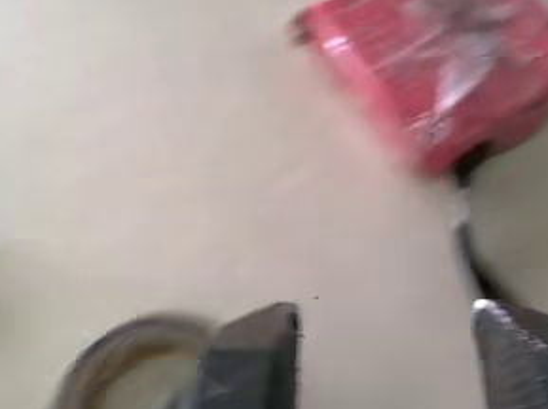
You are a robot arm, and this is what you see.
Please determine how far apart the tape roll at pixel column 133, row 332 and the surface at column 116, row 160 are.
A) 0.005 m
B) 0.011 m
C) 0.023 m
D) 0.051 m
D
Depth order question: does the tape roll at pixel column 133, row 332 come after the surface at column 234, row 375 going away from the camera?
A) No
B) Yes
B
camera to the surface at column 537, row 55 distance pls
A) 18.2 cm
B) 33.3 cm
A
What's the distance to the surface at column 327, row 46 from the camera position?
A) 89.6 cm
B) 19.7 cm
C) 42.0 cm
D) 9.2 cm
B
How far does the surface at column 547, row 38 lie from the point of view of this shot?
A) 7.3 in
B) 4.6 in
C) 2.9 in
A
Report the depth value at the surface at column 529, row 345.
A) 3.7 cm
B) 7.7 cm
B
